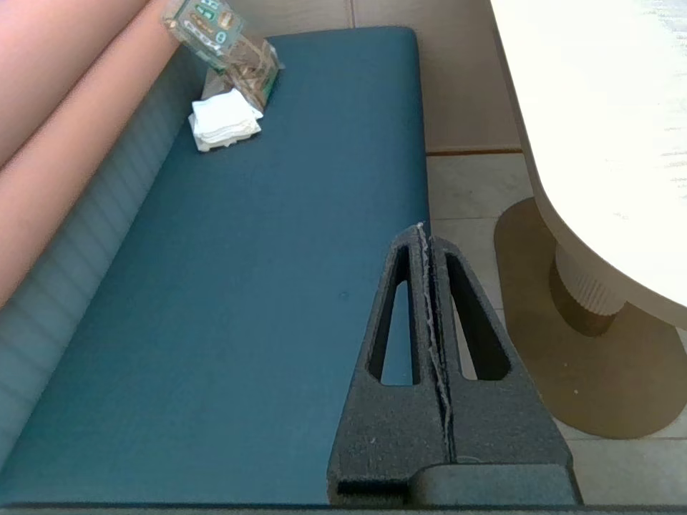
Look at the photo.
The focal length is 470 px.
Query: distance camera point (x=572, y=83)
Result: 44.6 centimetres or so.
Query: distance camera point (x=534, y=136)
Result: 39.6 centimetres or so.
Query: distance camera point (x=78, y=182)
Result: 70.3 centimetres or so.
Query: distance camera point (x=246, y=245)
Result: 78.8 centimetres or so.
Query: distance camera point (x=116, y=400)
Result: 62.1 centimetres or so.
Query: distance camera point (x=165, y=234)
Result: 83.5 centimetres or so.
